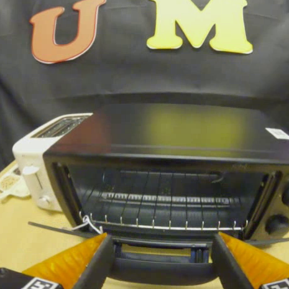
The point at (x=222, y=89) vs the point at (x=43, y=123), which is nearer the lens?
a. the point at (x=43, y=123)
b. the point at (x=222, y=89)
=> b.
What's the camera depth reading for the small white sticker near (x=279, y=133)?
a. 5.2 in
b. 9.3 in
c. 16.5 in
d. 29.2 in
=> b.
how much deeper in the frame is the point at (x=285, y=84) than the small dish near (x=9, y=183)
a. 21.0 in
b. 11.9 in
c. 6.8 in
d. 3.8 in
=> d.
Calculate the distance from the small dish near (x=9, y=183) to the small white sticker near (x=279, y=133).
a. 24.3 in
b. 34.7 in
=> a.
depth of the point at (x=37, y=138) relative to the point at (x=226, y=168), how much more
a. 10.6 in
b. 6.2 in
=> b.
I want to know how far the point at (x=21, y=85) is from the point at (x=222, y=89).
a. 28.7 in
b. 54.0 in
=> a.
